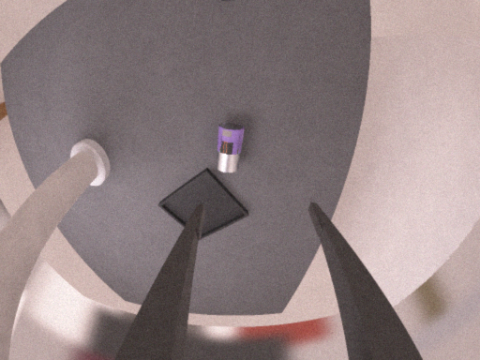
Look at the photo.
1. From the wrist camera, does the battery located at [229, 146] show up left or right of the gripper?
left
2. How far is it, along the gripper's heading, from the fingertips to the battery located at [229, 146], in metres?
0.126 m
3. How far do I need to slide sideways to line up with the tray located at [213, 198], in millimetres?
left: 56 mm
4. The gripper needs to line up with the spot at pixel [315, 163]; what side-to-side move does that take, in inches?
right: 4.4 in
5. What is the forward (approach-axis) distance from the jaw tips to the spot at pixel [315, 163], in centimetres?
15.8 cm
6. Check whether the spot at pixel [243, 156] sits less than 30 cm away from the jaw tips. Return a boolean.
true
